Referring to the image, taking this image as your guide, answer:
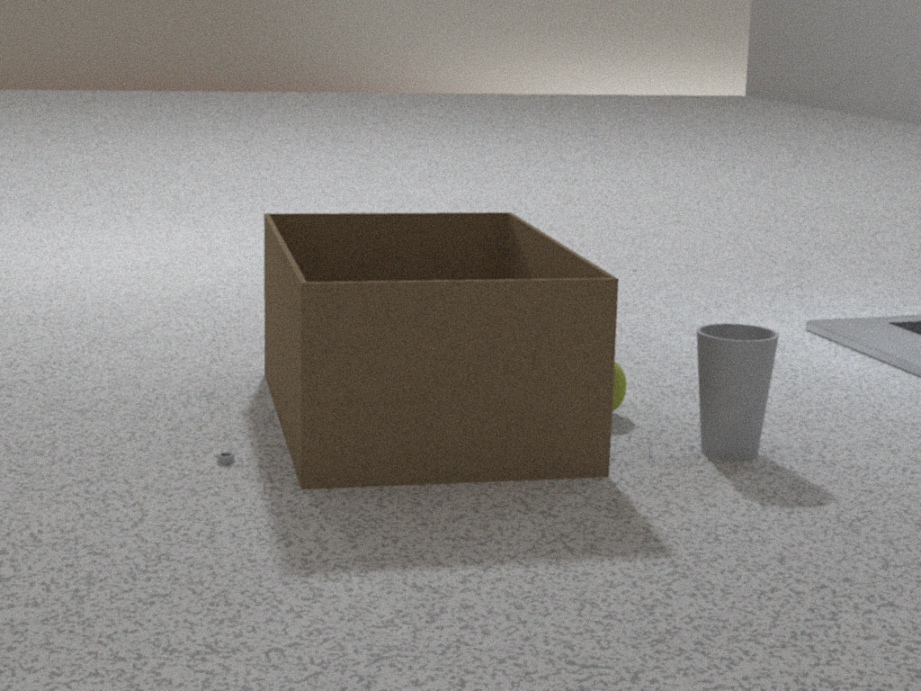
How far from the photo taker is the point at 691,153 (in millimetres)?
3946

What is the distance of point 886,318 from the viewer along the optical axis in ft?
6.249

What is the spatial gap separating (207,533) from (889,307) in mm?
1191

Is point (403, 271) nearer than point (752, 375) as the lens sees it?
No

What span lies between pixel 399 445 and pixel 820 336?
0.775 metres

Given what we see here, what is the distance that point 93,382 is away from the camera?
155.0 cm

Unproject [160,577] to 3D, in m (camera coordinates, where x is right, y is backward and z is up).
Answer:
(-0.206, -1.049, -0.159)

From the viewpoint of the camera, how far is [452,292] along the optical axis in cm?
122.6

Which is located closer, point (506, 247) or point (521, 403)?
point (521, 403)

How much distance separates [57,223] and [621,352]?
1.202 meters

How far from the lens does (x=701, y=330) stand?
1.354 m

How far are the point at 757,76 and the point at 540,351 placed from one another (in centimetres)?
517.4

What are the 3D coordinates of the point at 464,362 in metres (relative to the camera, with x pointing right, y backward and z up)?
(0.003, -1.241, -0.014)

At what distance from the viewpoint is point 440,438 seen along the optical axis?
1252mm

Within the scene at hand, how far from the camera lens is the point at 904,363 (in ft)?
5.522

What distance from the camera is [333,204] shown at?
285.7 centimetres

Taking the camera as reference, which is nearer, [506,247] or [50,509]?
[50,509]
